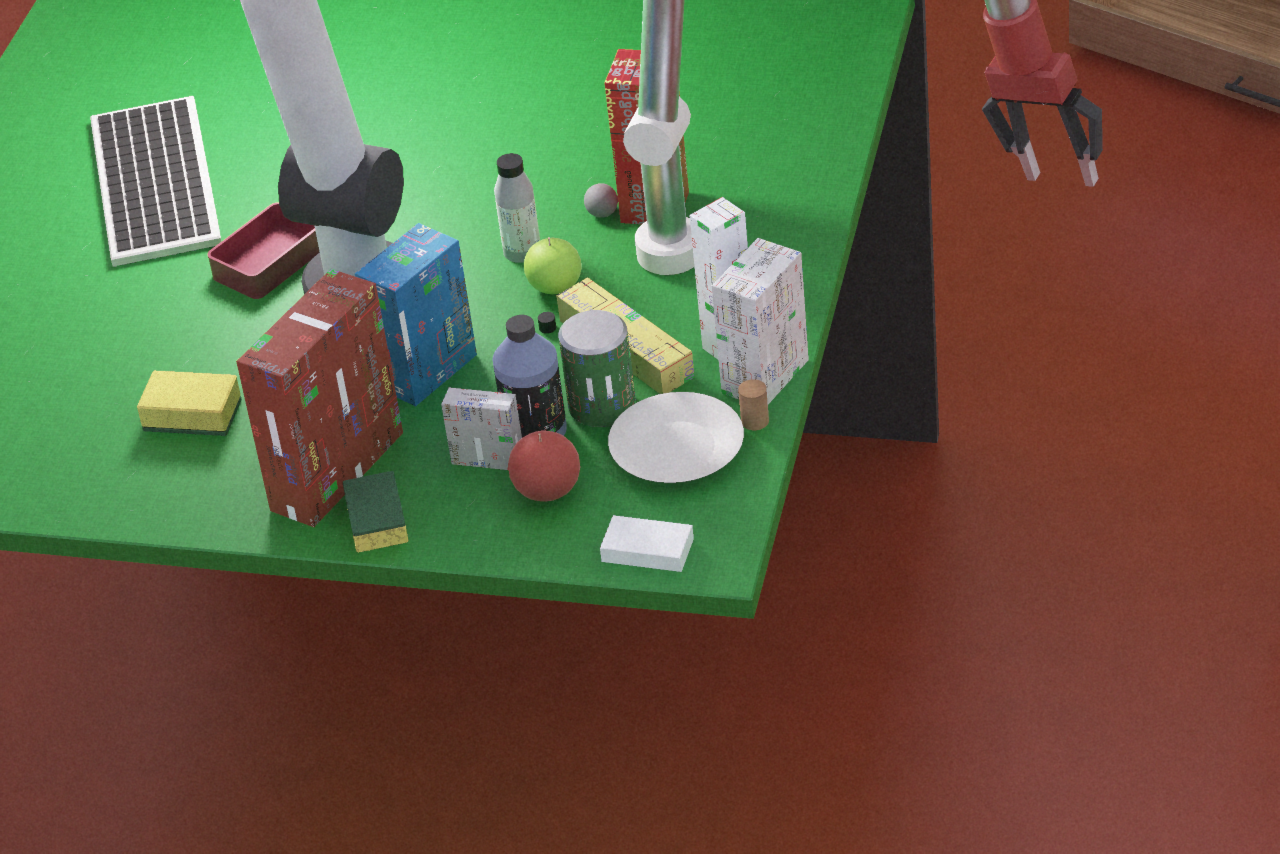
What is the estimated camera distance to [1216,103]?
501.2cm

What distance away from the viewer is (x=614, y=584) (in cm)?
319.0

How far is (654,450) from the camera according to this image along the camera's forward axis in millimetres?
3333

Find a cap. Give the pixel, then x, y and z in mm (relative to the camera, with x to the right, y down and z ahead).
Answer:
(547, 322), at (-103, -117, 3492)

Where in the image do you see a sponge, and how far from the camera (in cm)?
(375,511), 326.1 cm

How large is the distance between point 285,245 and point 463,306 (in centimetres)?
33.1

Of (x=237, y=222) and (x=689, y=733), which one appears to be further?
(x=689, y=733)

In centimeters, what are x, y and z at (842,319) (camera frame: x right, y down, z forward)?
(28.2, -15.0, 434.7)

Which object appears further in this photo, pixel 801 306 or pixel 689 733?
pixel 689 733

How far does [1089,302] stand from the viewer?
15.313ft

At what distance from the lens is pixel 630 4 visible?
13.068 feet

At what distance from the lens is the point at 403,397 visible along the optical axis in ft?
11.260

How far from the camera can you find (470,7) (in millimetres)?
4010

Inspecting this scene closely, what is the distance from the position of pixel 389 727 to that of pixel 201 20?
0.959 metres

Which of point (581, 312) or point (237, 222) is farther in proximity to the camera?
point (237, 222)

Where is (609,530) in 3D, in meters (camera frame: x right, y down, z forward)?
(-0.031, 0.107, 3.221)

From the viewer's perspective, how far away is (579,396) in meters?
3.348

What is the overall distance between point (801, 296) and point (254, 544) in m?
0.642

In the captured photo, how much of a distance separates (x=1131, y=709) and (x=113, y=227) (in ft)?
4.722
